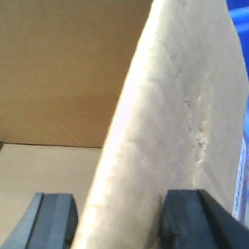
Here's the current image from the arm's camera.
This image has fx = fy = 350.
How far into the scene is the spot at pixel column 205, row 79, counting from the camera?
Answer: The spot at pixel column 205, row 79 sits about 5.9 inches away.
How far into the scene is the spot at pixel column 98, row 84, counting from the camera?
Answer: The spot at pixel column 98, row 84 sits about 11.2 inches away.
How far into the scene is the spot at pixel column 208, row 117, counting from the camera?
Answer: The spot at pixel column 208, row 117 sits about 6.0 inches away.
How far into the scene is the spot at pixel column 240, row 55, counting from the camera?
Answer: The spot at pixel column 240, row 55 sits about 8.4 inches away.
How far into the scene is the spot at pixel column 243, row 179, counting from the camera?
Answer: The spot at pixel column 243, row 179 sits about 10.9 inches away.
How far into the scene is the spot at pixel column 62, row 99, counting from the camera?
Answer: The spot at pixel column 62, row 99 sits about 12.4 inches away.
